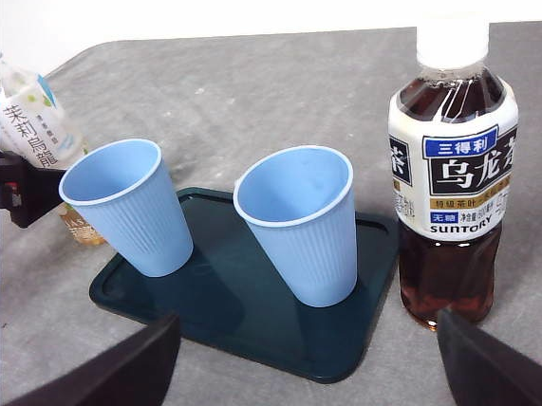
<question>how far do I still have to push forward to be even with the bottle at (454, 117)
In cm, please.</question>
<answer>9.4 centimeters</answer>
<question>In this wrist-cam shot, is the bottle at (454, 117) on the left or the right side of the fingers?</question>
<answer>right</answer>
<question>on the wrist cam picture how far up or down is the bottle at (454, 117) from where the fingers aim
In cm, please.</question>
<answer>4.6 centimeters up</answer>
